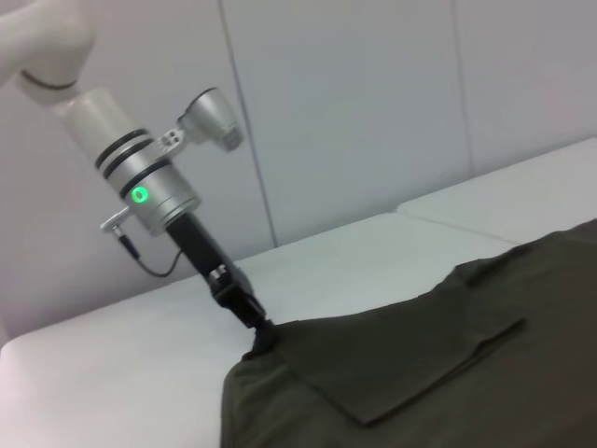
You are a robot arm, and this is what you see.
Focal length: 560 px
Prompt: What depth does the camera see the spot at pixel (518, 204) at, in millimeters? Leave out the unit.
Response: 820

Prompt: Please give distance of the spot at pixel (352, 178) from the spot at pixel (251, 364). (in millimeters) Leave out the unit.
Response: 488

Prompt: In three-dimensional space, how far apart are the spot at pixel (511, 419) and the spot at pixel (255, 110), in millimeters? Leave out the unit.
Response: 605

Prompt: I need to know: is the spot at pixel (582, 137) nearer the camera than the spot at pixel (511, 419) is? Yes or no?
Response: no

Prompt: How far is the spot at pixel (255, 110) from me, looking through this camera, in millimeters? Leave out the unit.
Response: 857

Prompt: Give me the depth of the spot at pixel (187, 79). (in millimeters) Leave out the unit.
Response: 811

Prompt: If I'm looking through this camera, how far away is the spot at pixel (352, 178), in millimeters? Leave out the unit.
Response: 942

